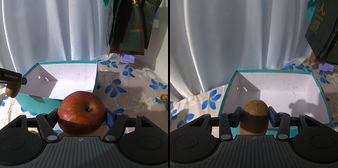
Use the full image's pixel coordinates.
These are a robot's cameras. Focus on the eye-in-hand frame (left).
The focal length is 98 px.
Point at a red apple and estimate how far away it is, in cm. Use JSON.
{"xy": [81, 113], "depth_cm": 10.2}
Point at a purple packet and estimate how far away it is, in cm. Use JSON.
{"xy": [127, 58], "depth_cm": 41.0}
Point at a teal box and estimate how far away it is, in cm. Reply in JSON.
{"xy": [36, 104], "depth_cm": 27.3}
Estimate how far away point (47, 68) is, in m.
0.439
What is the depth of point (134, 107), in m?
0.306
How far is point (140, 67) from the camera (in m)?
0.486
